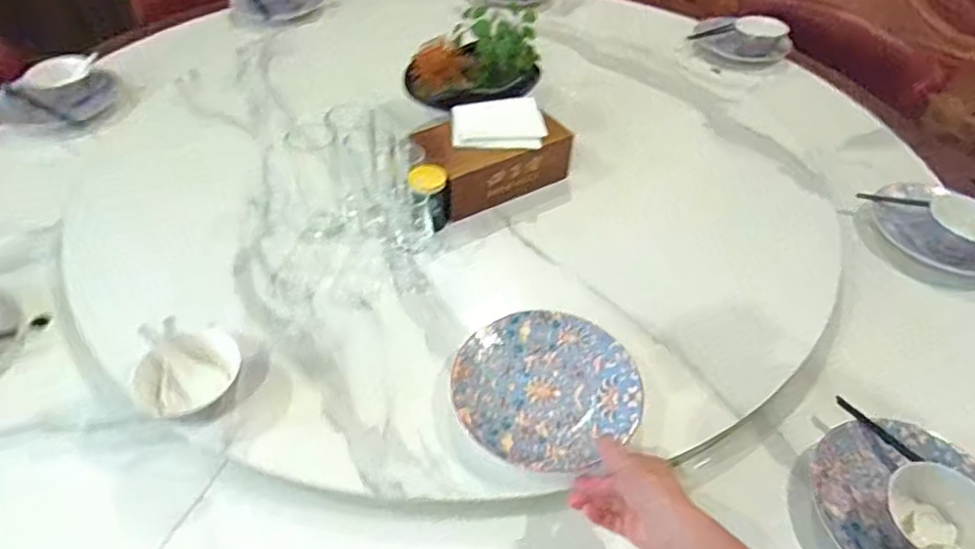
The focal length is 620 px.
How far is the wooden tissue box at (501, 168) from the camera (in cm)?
95.0
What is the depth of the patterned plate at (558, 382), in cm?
69.0
